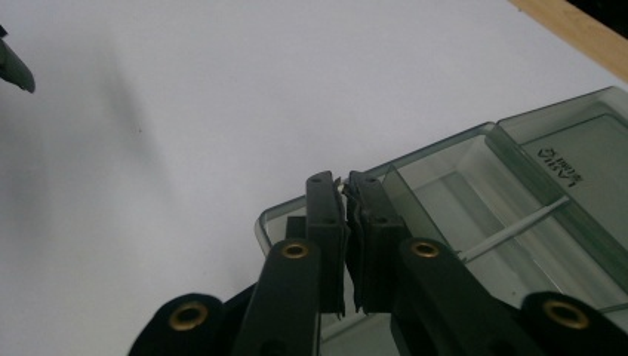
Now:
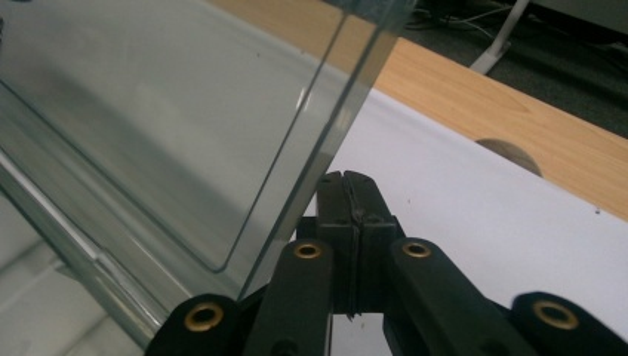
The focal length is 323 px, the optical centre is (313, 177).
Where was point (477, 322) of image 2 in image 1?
on the gripper
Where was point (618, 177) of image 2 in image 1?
out of view
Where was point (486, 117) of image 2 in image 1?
out of view
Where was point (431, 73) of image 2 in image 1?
out of view
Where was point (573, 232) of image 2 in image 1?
out of view
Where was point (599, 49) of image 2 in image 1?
out of view
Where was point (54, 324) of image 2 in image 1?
out of view
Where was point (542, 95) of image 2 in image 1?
out of view
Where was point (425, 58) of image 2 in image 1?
out of view
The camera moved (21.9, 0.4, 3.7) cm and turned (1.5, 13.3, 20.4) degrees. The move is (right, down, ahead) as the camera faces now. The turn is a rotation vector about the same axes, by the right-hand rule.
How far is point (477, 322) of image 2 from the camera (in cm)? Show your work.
Match in image 1: it moves with the camera, so can't triangulate
Depth by eye: about 5.1 cm
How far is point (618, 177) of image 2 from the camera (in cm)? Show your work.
Match in image 1: out of view, so can't triangulate
Depth by eye: about 20.8 cm
